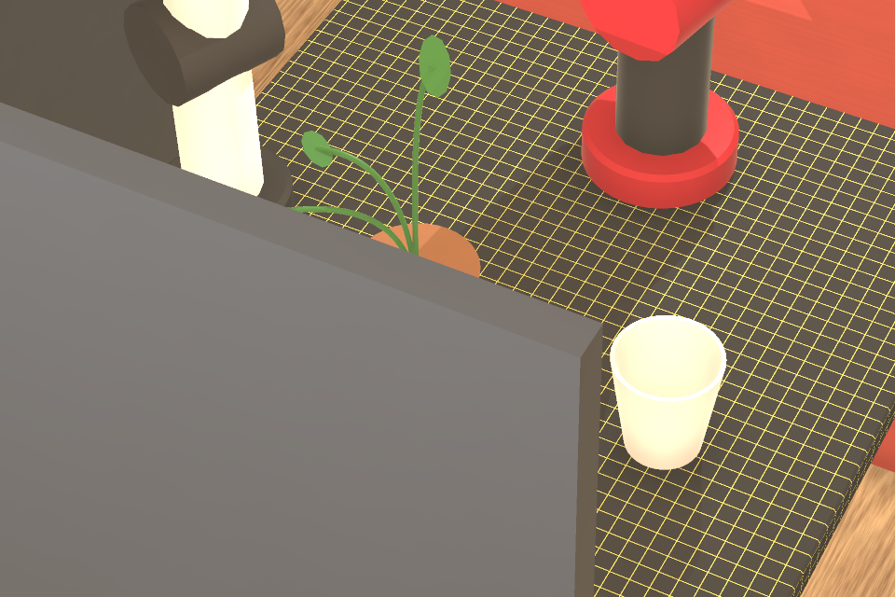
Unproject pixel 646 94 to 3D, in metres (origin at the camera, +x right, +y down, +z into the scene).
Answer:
(0.146, -0.149, 1.741)

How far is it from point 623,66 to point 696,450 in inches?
12.00

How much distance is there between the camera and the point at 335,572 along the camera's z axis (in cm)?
109.3

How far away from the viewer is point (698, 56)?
1721 mm

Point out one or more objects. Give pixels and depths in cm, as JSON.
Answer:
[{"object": "cup", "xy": [667, 372], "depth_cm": 162.8}]

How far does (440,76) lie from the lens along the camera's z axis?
4.985 ft

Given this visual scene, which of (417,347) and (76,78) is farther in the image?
(76,78)

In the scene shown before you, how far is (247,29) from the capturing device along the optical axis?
1.639 metres

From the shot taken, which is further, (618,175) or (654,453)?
(618,175)

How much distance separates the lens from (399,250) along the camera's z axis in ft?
3.092

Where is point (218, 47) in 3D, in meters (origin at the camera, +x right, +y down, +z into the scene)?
(-0.157, -0.173, 1.630)

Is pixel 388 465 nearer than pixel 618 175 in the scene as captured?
Yes

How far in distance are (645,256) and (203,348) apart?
0.779m

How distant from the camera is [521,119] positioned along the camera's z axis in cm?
186.4

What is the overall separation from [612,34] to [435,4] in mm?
296

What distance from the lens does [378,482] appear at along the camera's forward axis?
102.5 cm

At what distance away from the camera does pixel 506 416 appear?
948 mm

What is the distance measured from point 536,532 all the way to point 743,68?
1.275m
